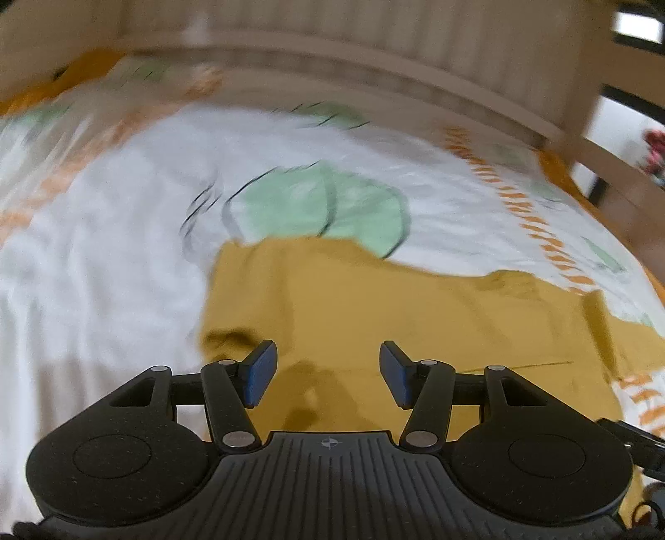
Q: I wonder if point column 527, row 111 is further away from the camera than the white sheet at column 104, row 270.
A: yes
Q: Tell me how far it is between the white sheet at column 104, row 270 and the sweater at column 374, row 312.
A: 23.1 centimetres
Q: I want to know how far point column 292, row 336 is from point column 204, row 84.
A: 90.2 centimetres
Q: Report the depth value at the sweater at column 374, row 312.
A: 24.1 centimetres
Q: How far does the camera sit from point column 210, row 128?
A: 51.7 centimetres
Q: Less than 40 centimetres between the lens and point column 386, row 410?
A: yes
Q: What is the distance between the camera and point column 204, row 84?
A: 75.3 centimetres
